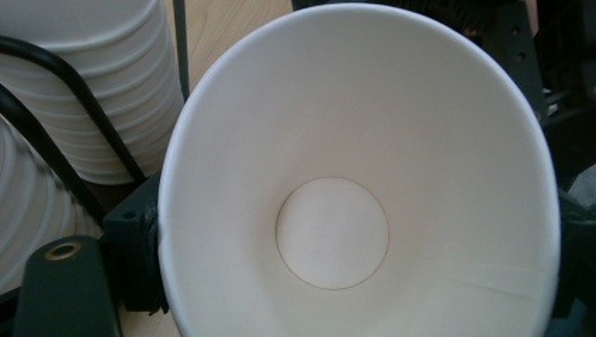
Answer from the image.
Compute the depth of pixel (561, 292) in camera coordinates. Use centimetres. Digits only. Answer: 6.3
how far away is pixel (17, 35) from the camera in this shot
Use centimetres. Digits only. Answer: 11.0
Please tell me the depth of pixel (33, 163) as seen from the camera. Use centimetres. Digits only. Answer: 11.7
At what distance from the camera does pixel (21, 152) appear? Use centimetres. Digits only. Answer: 11.2
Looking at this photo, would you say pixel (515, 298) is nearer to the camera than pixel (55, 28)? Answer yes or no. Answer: Yes
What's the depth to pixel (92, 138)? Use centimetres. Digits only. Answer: 16.4
